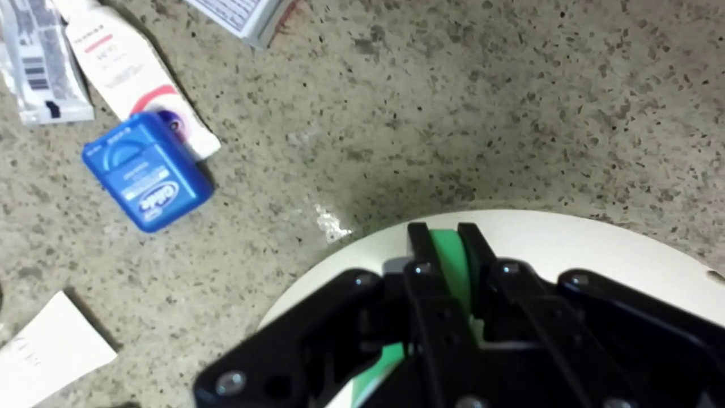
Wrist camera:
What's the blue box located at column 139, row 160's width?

41 millimetres.

